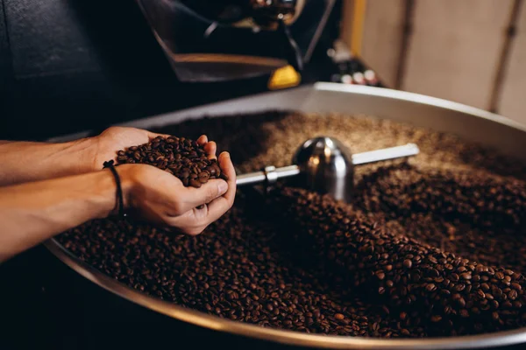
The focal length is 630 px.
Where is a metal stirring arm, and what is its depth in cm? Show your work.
Position in the image: (357, 161)
Endpoints: (236, 182), (418, 149)
Apparent size = sqrt((418 - 236)^2 + (182 - 149)^2) = 185 px
True size ≈ 30.2 cm
Distance from the camera = focal length * true size / apparent size = 630 * 30.2 / 185 = 102.8 cm
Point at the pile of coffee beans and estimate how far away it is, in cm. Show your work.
Position in the image: (175, 159)
Endpoints: (119, 150), (226, 176)
Apparent size = sqrt((226 - 119)^2 + (176 - 150)^2) = 110 px
True size ≈ 14.6 cm
Distance from the camera = focal length * true size / apparent size = 630 * 14.6 / 110 = 83.6 cm
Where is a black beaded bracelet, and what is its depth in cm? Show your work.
Position in the image: (118, 188)
Endpoints: (110, 160), (124, 217)
Apparent size = sqrt((124 - 110)^2 + (217 - 160)^2) = 59 px
True size ≈ 7.0 cm
Distance from the camera = focal length * true size / apparent size = 630 * 7.0 / 59 = 74.7 cm
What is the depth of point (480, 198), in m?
1.052
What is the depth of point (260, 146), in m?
1.241
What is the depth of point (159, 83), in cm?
121.1
